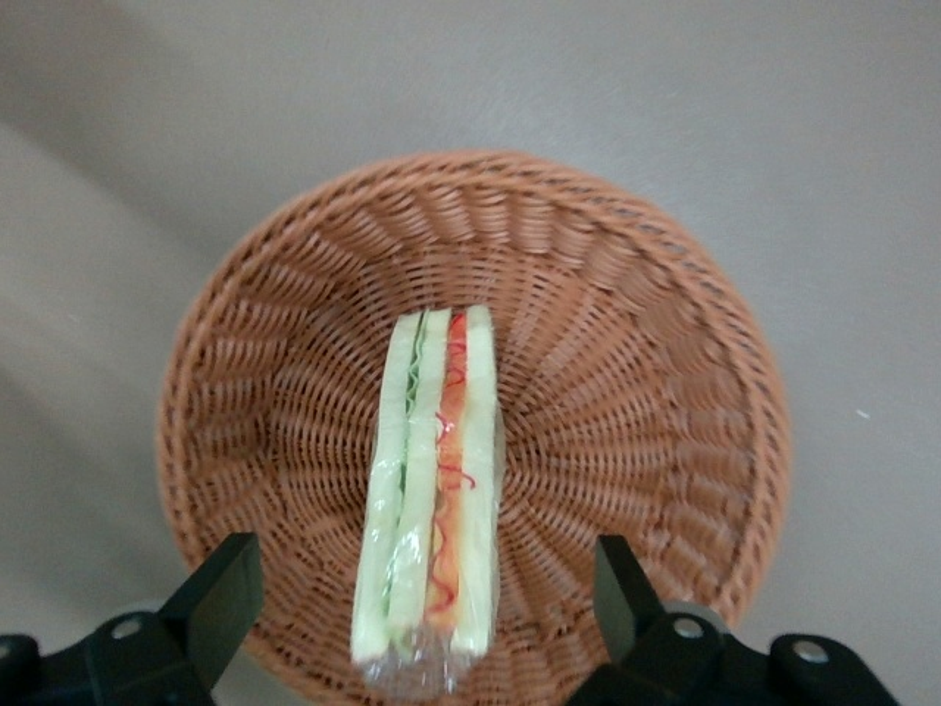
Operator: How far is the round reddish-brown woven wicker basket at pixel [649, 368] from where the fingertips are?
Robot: 6.7 in
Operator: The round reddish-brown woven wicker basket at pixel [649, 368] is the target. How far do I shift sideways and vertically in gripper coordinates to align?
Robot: right by 4.0 in and up by 1.1 in
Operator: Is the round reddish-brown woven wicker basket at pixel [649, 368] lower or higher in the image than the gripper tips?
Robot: higher
